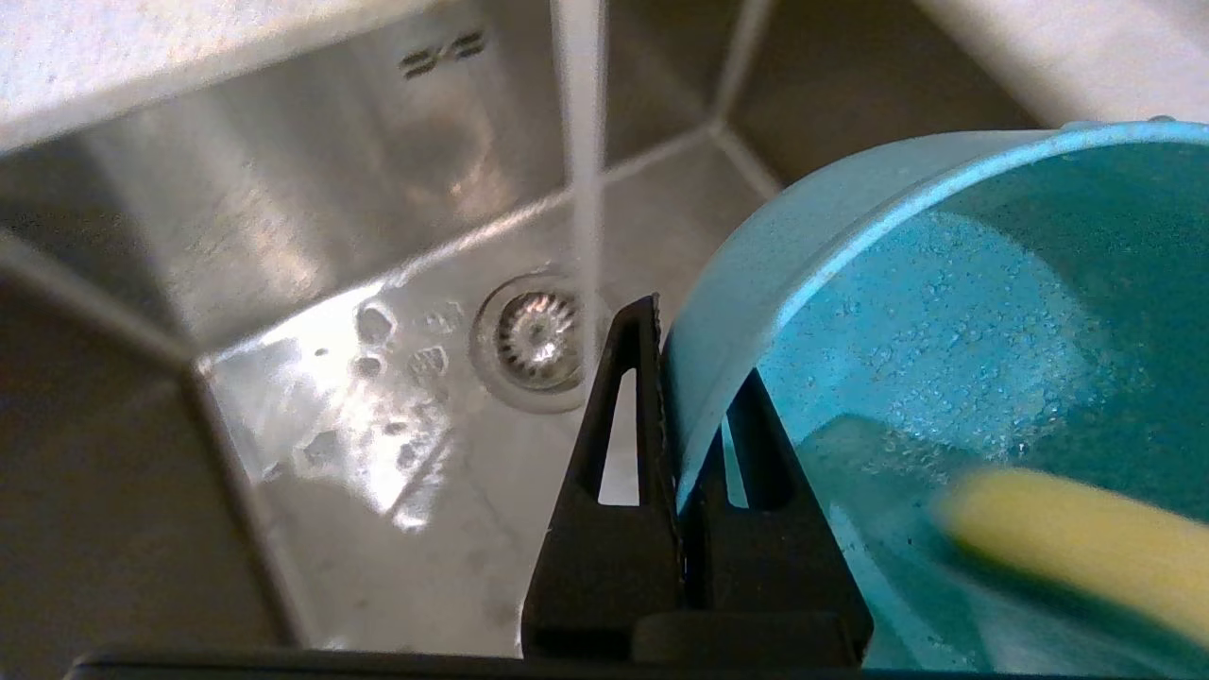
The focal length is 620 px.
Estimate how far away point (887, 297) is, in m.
0.139
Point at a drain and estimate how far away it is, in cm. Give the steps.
Pixel: (526, 341)
Opposite edges: (471, 342), (582, 342)
Apparent span = 582 - 471 = 111 px
Actual span: about 8.3 cm
Depth = focal length * actual span / apparent span = 620 * 8.3 / 111 = 46.4 cm
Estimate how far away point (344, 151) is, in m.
0.355
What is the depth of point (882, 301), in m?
0.140
